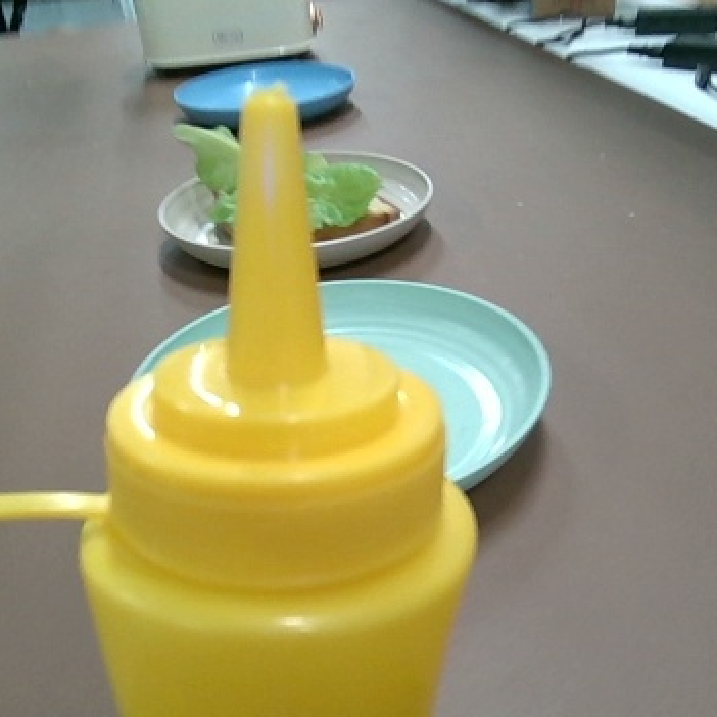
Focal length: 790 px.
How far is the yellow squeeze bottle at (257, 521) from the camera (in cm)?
8.2
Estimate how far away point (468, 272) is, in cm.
51.0
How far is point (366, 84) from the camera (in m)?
0.94
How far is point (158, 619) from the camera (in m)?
0.08
